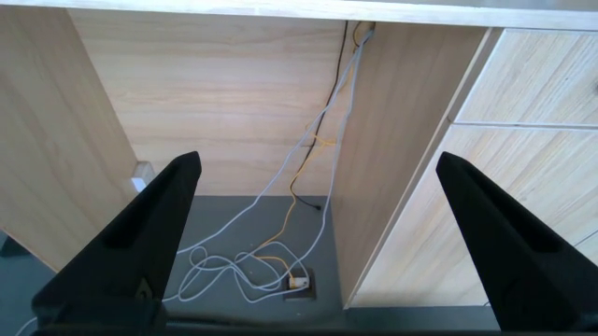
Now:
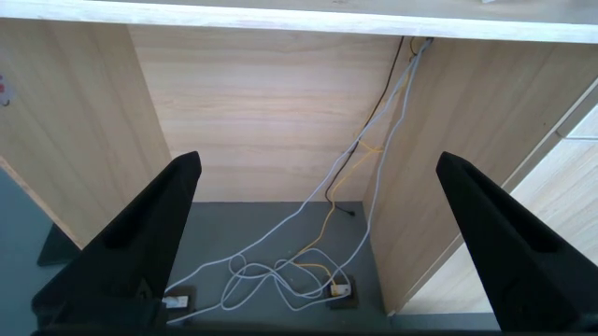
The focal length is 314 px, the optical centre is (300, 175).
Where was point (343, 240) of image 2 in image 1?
[306, 234]
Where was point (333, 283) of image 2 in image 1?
[290, 275]
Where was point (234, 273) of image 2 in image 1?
[194, 264]
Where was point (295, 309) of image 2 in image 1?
[251, 301]
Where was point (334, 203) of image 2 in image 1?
[296, 197]
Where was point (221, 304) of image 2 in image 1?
[178, 295]
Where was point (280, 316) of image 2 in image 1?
[236, 308]
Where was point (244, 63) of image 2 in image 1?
[191, 56]
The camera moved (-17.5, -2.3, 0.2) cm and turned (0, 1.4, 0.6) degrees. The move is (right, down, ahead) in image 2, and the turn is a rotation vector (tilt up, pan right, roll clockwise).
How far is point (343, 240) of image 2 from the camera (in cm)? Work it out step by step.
In image 1: (306, 234)
Lens distortion: small
Corrected for the turn = (306, 234) rotated by (0, -1.4, -0.6) degrees = (299, 234)
Disparity in x = 299 − 343 = -44 px
Pixels from centre = 299 − 300 = -1 px
Depth = (focal length × move right − pixels from centre × move ahead) / disparity = (314 × (-17.5) − (-1) × 0.2) / (-44) = (-5495 − (-0.2)) / (-44) = -5494.8 / (-44) = 124.9 cm
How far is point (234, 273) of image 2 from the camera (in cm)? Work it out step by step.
In image 1: (194, 264)
Lens distortion: small
Corrected for the turn = (194, 264) rotated by (0, -1.4, -0.6) degrees = (186, 266)
Disparity in x = 186 − 234 = -48 px
Pixels from centre = 186 − 300 = -114 px
Depth = (focal length × move right − pixels from centre × move ahead) / disparity = (314 × (-17.5) − (-114) × 0.2) / (-48) = (-5495 − (-22.8)) / (-48) = -5472.2 / (-48) = 114.0 cm
